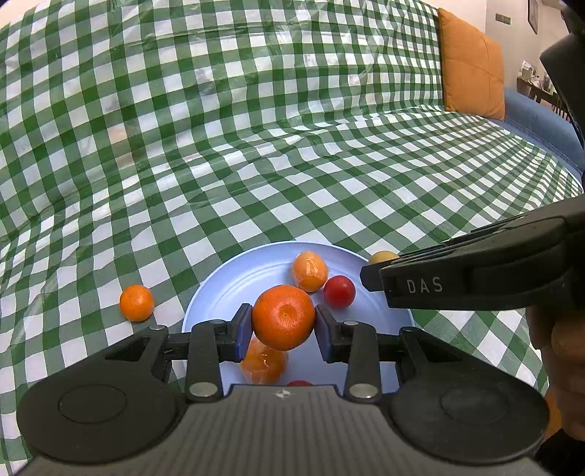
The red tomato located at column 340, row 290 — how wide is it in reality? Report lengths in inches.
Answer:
Approximately 1.2 in
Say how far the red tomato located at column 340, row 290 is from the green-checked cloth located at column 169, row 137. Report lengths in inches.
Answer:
Approximately 16.3 in
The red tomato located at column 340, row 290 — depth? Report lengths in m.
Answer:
Approximately 0.243 m
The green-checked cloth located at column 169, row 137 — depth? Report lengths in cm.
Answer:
Approximately 45.0 cm
